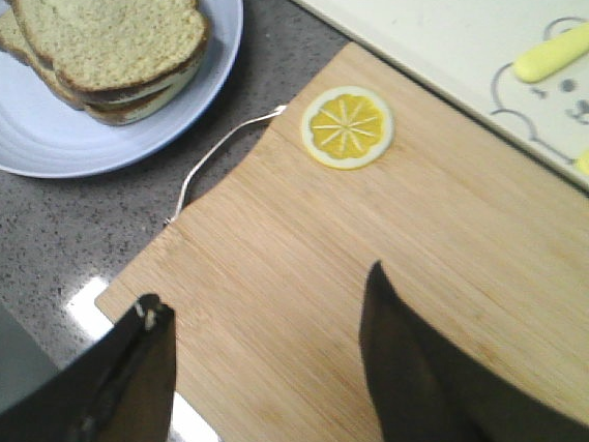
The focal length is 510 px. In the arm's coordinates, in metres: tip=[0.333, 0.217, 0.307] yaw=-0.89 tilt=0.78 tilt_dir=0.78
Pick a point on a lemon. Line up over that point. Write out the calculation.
Lemon: at (348, 121)
Going straight down, the gripper lands at: (298, 378)
Gap right in the picture ≈ 0.039 m
Gap up in the picture ≈ 0.152 m
Picture right, in the arm's axes = (cos(yaw), sin(yaw)) = (cos(-0.89), sin(-0.89)) = (0.629, -0.777)
Picture up, in the arm's axes = (-sin(yaw), cos(yaw)) = (0.777, 0.629)
Move = gap right * picture right + gap up * picture up = 0.039 * (0.629, -0.777) + 0.152 * (0.777, 0.629) = (0.143, 0.065) m
Target = tip + move = (0.333, 0.217) + (0.143, 0.065) = (0.476, 0.282) m
Distance to move = sqrt(0.143^2 + 0.065^2) = 0.157 m
Lined up before moving (within 0.02 m)? 0.157 >= 0.02, so no
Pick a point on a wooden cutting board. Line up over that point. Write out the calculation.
Wooden cutting board: at (477, 233)
Going straight down, the gripper lands at: (298, 378)
Gap right in the picture ≈ 0.107 m
Gap up in the picture ≈ 0.077 m
Picture right, in the arm's axes = (cos(yaw), sin(yaw)) = (cos(-0.89), sin(-0.89)) = (0.629, -0.777)
Picture up, in the arm's axes = (-sin(yaw), cos(yaw)) = (0.777, 0.629)
Move = gap right * picture right + gap up * picture up = 0.107 * (0.629, -0.777) + 0.077 * (0.777, 0.629) = (0.127, -0.035) m
Target = tip + move = (0.333, 0.217) + (0.127, -0.035) = (0.460, 0.182) m
Distance to move = sqrt(0.127^2 + (-0.035)^2) = 0.132 m
Lined up before moving (within 0.02 m)? 0.132 >= 0.02, so no
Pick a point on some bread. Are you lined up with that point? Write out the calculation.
Bread: at (111, 19)
Going straight down, the gripper lands at: (298, 378)
Gap right in the picture ≈ -0.107 m
Gap up in the picture ≈ 0.214 m
Picture right, in the arm's axes = (cos(yaw), sin(yaw)) = (cos(-0.89), sin(-0.89)) = (0.629, -0.777)
Picture up, in the arm's axes = (-sin(yaw), cos(yaw)) = (0.777, 0.629)
Move = gap right * picture right + gap up * picture up = -0.107 * (0.629, -0.777) + 0.214 * (0.777, 0.629) = (0.099, 0.218) m
Target = tip + move = (0.333, 0.217) + (0.099, 0.218) = (0.432, 0.435) m
Distance to move = sqrt(0.099^2 + 0.218^2) = 0.239 m
Lined up (within 0.02 m)? 0.239 >= 0.02, so no
